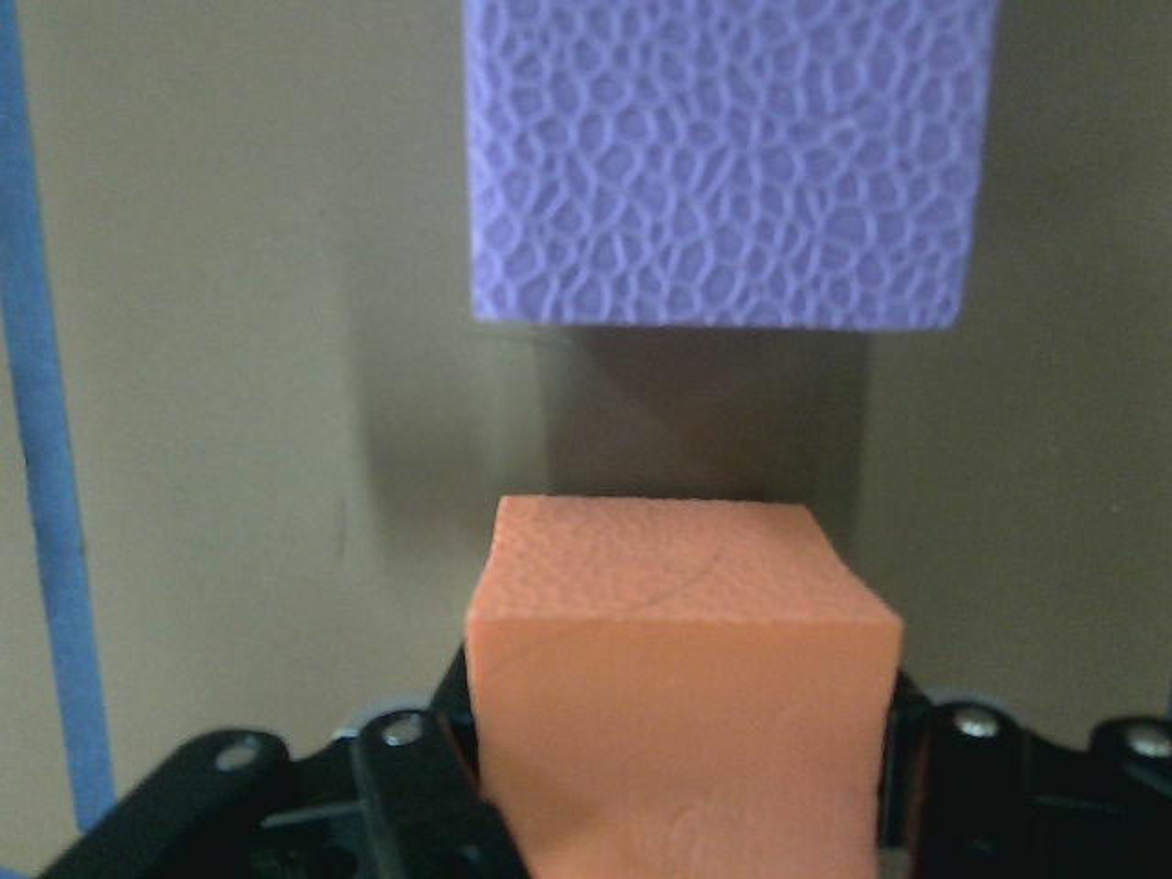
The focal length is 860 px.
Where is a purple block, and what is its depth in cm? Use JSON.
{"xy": [689, 163], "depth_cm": 9.6}
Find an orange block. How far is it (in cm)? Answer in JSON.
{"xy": [682, 660], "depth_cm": 11.5}
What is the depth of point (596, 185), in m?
0.097
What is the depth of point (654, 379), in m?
0.167
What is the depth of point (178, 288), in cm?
16.4
